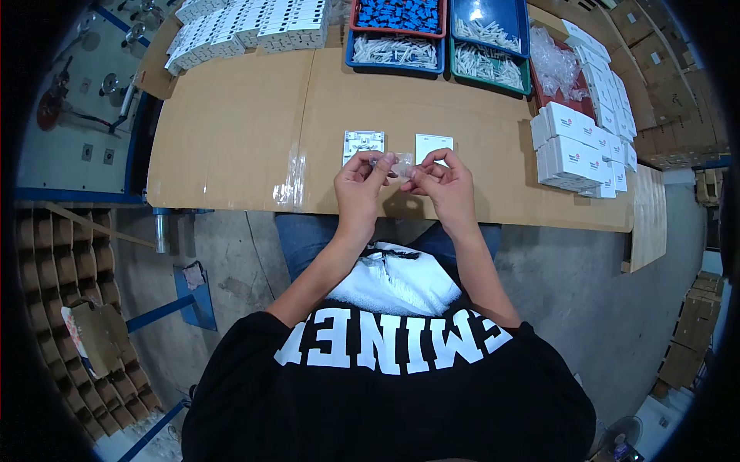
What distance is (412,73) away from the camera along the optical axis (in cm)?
48.8

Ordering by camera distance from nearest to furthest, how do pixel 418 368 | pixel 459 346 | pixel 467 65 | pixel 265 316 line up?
1. pixel 418 368
2. pixel 459 346
3. pixel 265 316
4. pixel 467 65

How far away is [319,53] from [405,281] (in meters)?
0.586

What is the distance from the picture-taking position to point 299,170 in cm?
50.3

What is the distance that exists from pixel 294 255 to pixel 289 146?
0.250m

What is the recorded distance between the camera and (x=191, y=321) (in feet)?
3.957

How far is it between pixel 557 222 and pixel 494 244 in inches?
8.04

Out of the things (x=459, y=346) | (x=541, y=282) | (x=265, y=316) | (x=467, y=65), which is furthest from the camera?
(x=541, y=282)

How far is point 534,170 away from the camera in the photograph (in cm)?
49.5

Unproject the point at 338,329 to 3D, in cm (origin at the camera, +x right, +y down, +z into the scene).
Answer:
(-4.5, 12.8, 26.4)

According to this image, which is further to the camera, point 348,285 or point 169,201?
point 169,201

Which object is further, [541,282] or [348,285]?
[541,282]

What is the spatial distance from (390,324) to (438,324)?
7.1 centimetres

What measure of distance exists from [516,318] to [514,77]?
0.594m

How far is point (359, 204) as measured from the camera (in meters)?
0.330

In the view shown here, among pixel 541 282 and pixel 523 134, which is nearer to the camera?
pixel 523 134

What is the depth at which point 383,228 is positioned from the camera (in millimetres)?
1216

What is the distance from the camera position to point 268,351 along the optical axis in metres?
0.253

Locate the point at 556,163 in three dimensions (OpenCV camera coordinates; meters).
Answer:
(0.400, -0.134, 0.398)

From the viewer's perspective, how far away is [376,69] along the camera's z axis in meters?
0.494

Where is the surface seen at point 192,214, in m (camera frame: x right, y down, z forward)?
(-1.176, -0.056, 1.180)

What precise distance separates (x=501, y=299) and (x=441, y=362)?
165 mm

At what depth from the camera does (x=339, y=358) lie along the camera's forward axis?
0.756 ft
